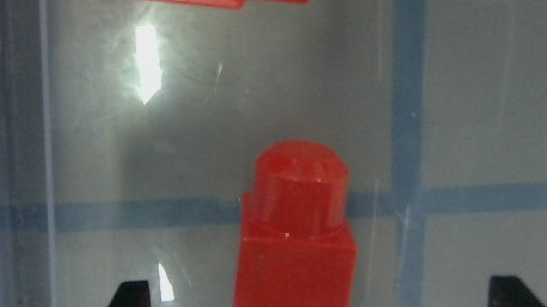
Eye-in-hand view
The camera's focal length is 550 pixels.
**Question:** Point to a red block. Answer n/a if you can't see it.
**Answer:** (290, 274)

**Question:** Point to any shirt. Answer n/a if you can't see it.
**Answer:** n/a

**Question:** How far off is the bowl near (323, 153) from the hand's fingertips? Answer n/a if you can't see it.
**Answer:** n/a

